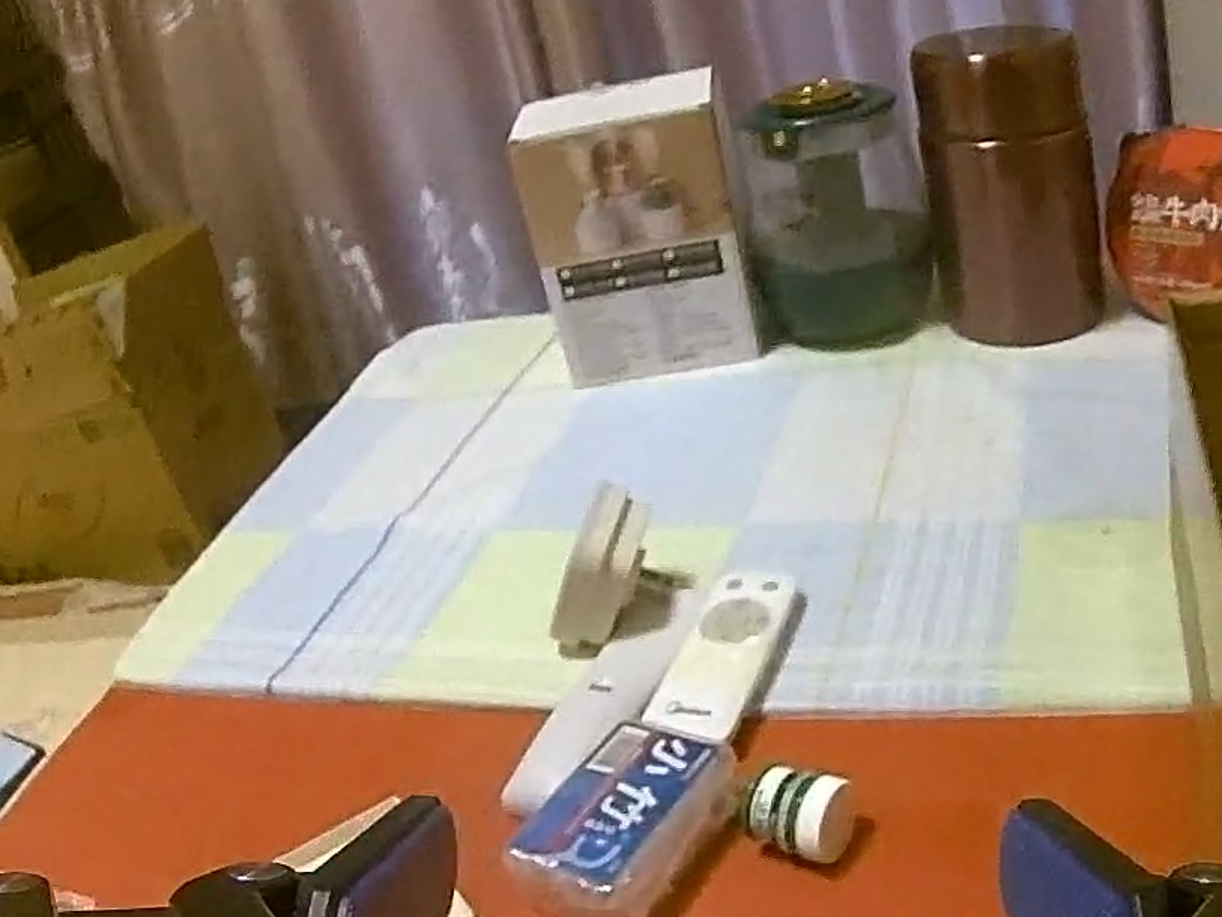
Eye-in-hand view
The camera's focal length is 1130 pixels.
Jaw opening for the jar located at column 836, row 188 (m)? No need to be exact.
Maybe 0.12 metres.

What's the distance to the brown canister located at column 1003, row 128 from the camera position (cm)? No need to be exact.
Approximately 64 centimetres.

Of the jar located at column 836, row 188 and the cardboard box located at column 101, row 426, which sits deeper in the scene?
The cardboard box, by depth.

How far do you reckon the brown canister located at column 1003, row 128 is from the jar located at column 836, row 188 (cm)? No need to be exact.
Estimated: 11 centimetres.

